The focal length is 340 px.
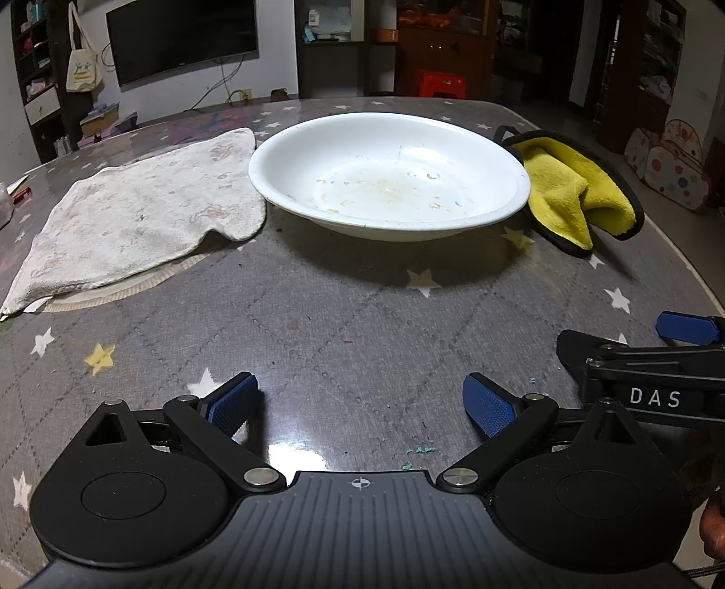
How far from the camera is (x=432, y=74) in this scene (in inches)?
68.85

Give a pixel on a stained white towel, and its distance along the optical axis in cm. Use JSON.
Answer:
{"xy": [136, 213], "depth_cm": 28.0}

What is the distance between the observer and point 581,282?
0.216 meters

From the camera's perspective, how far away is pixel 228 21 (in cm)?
150.2

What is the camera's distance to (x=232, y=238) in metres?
0.230

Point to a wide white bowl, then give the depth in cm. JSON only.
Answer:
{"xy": [390, 177], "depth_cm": 30.0}

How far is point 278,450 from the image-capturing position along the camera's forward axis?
0.137 meters

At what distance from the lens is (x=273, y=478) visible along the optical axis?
0.061 m

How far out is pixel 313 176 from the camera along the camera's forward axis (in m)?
0.295

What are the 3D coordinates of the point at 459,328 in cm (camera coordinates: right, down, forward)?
(5.6, 1.7, 18.6)

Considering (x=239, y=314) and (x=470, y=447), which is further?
(x=239, y=314)

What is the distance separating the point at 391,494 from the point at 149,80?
8.833 ft

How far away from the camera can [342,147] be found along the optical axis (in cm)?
32.2

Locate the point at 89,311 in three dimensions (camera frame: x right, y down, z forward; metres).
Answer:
(-0.199, 0.010, 0.189)

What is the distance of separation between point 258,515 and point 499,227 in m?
0.264

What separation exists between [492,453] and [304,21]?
2.051m

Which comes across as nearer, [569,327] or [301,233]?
[569,327]

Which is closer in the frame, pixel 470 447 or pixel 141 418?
pixel 141 418

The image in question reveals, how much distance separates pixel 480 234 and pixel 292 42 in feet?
7.425
